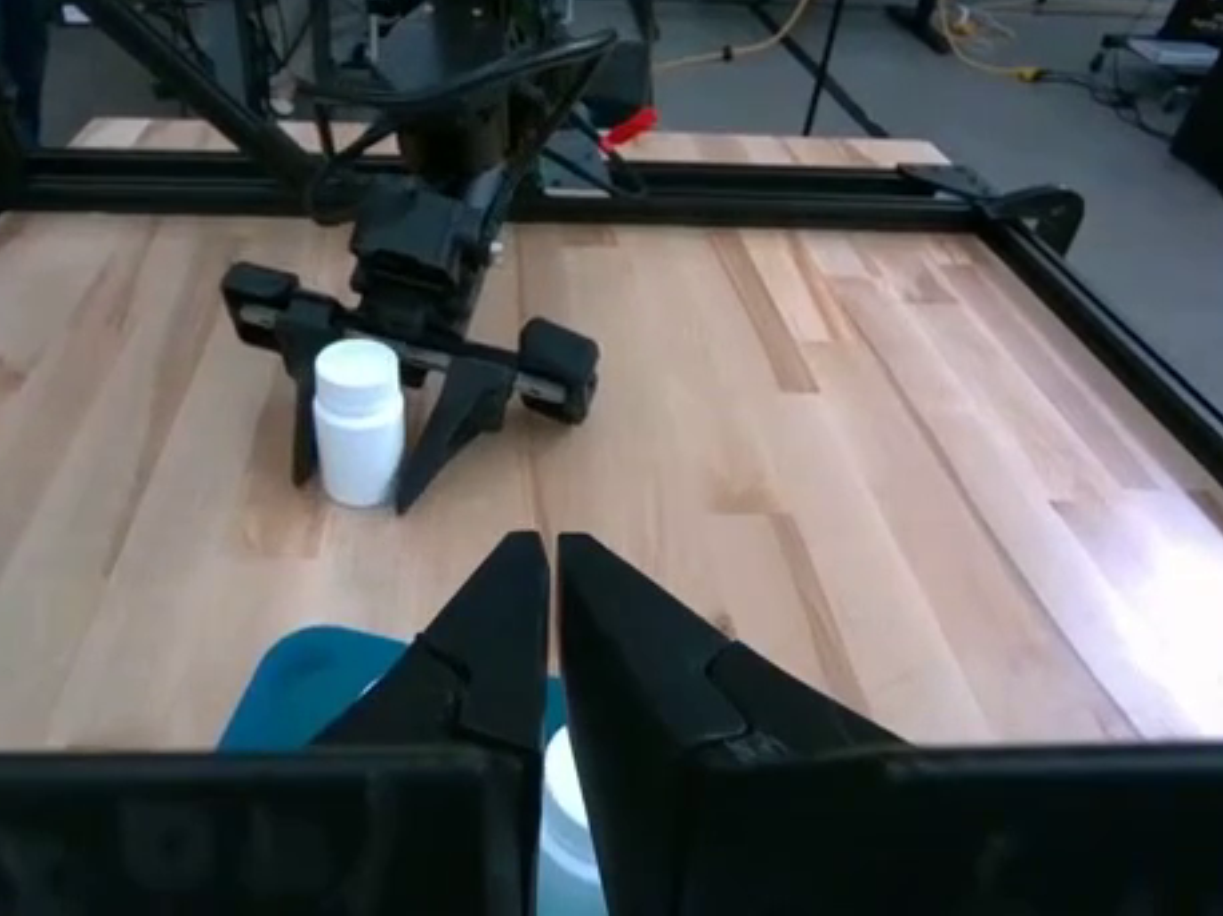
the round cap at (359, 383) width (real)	1.4 inches.
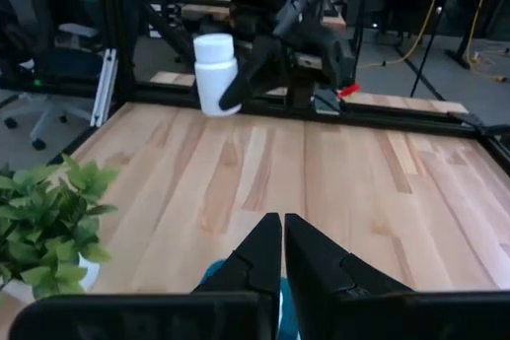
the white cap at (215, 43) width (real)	1.4 inches.
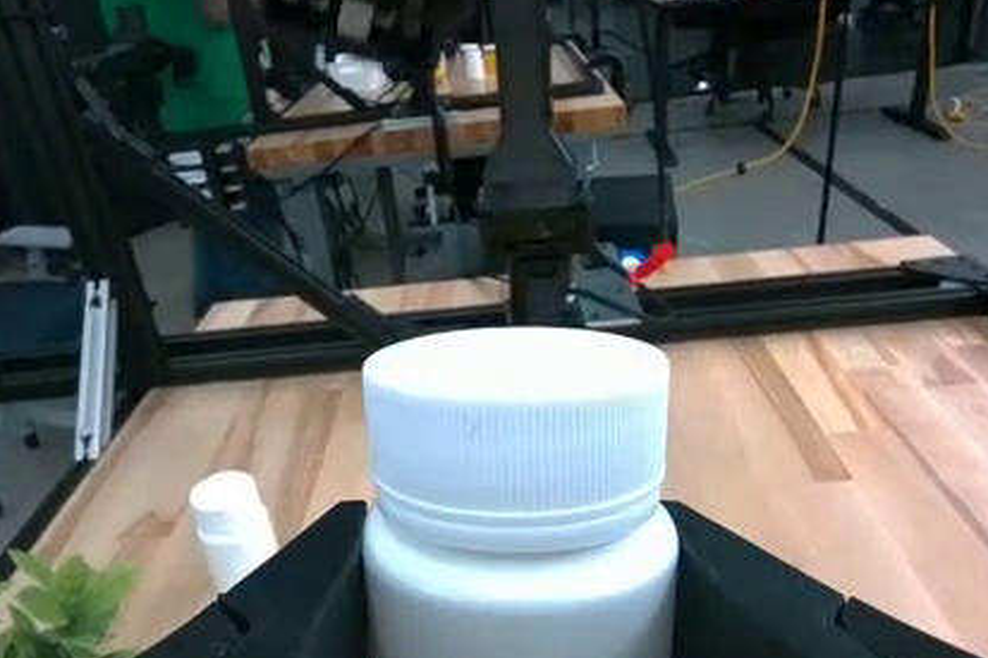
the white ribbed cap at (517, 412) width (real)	1.2 inches.
